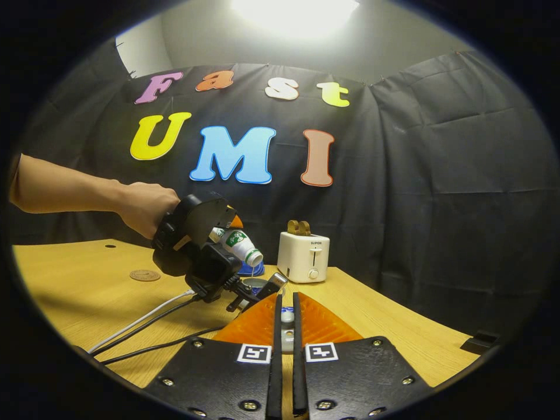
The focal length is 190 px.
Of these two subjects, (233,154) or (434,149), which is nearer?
(434,149)

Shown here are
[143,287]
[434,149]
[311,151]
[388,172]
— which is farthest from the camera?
[311,151]

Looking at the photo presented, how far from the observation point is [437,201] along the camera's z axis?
1.571ft

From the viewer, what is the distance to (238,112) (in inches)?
31.60

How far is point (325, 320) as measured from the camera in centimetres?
9.0

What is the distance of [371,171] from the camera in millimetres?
771

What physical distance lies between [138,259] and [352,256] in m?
0.881

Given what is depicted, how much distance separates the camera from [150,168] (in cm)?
69.7

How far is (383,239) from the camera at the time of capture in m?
0.664

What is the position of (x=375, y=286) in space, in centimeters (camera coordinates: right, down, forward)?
(38.8, 35.0, 61.9)

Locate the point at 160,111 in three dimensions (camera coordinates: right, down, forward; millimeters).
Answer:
(-669, -630, 728)

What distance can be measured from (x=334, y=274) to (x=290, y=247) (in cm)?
23.8

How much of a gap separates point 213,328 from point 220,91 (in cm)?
116.5

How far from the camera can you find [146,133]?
68.9 cm

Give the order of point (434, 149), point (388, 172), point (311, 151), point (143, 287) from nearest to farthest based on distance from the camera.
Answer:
1. point (143, 287)
2. point (434, 149)
3. point (388, 172)
4. point (311, 151)

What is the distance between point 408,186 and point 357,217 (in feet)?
0.913

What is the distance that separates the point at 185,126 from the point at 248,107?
0.342 meters

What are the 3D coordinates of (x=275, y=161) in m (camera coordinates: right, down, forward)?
(-0.022, -0.239, 0.789)

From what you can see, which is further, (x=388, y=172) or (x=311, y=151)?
(x=311, y=151)

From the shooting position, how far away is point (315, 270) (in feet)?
1.705

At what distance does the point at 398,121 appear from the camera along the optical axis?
0.678 metres

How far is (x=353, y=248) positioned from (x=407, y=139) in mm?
617

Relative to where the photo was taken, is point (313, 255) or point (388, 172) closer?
point (313, 255)
